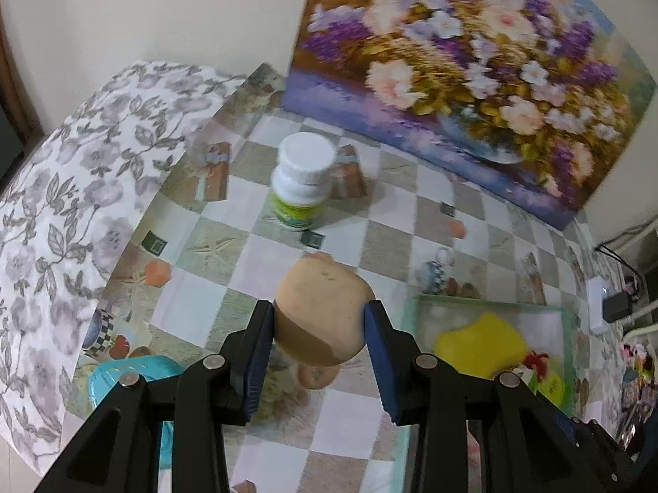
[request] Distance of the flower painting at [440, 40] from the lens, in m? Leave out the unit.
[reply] 0.287
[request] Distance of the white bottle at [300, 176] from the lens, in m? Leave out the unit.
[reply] 0.238
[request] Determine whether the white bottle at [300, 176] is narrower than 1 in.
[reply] no
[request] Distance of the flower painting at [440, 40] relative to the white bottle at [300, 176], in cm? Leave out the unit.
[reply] 27.8
